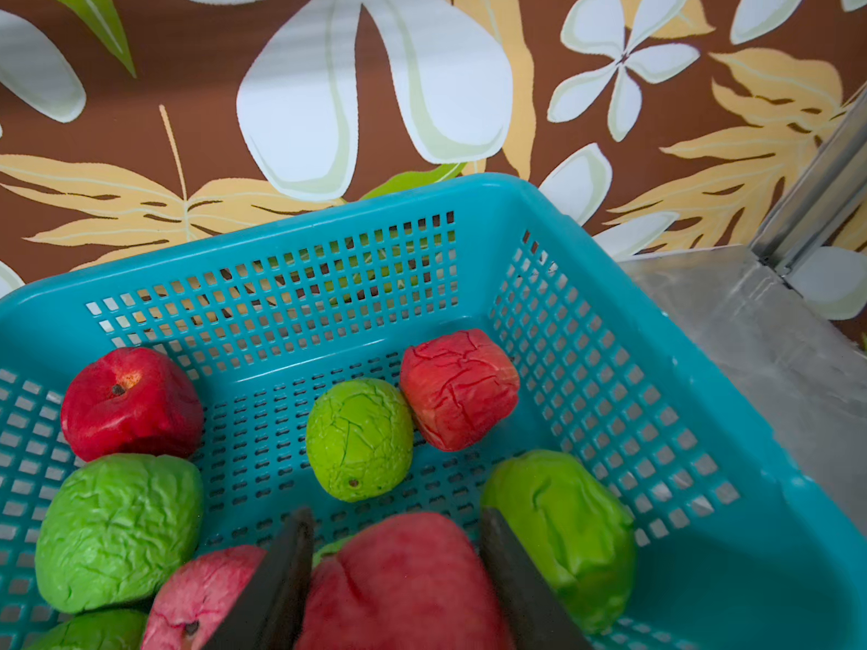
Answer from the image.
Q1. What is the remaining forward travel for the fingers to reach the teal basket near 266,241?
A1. 0.167 m

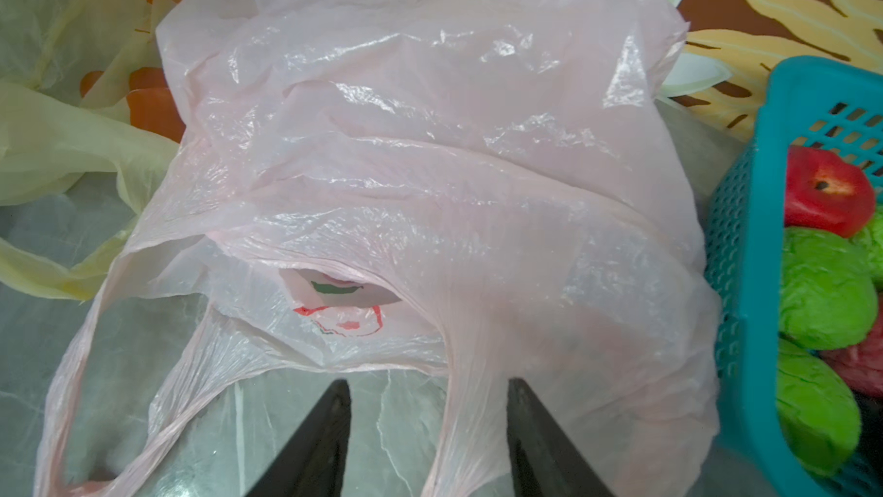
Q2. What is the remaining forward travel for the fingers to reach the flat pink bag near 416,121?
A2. 0.098 m

